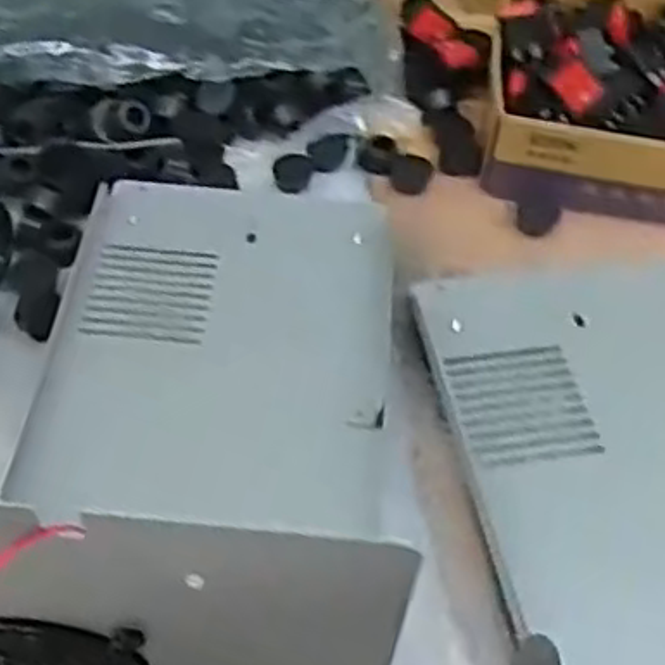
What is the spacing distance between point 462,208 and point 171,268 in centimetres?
16.8

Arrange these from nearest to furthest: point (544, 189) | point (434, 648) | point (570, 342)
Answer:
point (434, 648) → point (570, 342) → point (544, 189)

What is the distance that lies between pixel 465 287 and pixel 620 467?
11.6 centimetres

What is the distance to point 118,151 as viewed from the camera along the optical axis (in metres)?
0.56

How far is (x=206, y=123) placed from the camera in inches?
22.55

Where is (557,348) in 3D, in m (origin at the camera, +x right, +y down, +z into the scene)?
(0.109, 0.007, 0.498)

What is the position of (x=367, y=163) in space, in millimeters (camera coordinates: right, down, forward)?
(20, -98, 577)

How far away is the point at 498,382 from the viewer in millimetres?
482

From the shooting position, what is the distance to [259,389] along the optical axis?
0.46 metres

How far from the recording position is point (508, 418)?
471 millimetres

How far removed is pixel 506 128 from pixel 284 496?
9.51 inches

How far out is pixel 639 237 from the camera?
1.828ft

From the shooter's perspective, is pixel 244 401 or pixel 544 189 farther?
pixel 544 189

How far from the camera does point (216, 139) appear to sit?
22.55 inches

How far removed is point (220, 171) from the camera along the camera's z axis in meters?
0.55

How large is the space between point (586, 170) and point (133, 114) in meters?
0.25

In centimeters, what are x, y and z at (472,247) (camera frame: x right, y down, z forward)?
(7.6, -4.6, 54.8)

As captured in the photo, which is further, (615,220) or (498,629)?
(615,220)

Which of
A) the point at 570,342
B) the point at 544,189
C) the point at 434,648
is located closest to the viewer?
the point at 434,648

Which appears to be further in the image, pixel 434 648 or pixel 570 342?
pixel 570 342

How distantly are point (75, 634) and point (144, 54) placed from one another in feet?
1.12

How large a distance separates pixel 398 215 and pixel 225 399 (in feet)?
0.54

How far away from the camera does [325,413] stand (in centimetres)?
45.8
